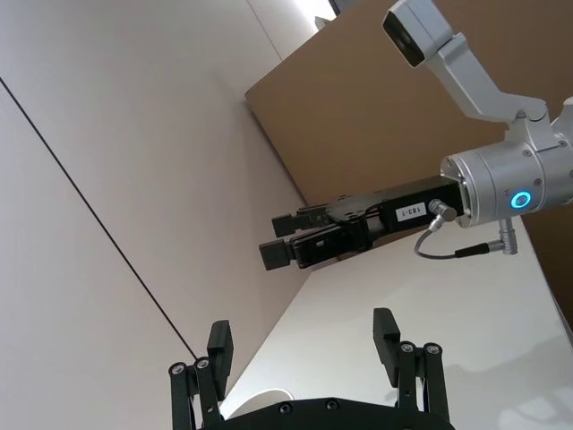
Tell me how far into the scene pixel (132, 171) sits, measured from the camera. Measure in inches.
24.7 in
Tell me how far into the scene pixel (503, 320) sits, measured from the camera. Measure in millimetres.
455 mm
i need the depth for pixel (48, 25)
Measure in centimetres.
58.0 cm
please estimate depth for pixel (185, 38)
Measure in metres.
0.843 m
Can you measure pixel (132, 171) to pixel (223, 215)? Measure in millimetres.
210 mm
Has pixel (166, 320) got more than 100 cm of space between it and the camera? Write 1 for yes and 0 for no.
0
